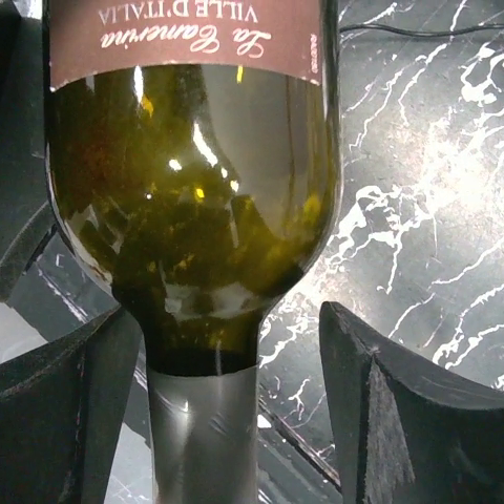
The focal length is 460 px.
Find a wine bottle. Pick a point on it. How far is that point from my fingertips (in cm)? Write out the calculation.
Where the fingertips would meet: pixel (226, 310), depth: about 14.9 cm
Wine bottle: pixel (192, 112), depth: about 9.0 cm
Ahead = object depth - fingertip depth = 9.0 - 14.9 = -5.9 cm
Right of the fingertips: about -0.4 cm
Down from the fingertips: about -4.6 cm
Distance = sqrt(ahead^2 + right^2 + down^2) = sqrt((-5.9)^2 + (-0.4)^2 + (-4.6)^2) = 7.5 cm
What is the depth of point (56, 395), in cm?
8.4
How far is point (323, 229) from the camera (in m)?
0.114
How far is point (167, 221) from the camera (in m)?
0.094
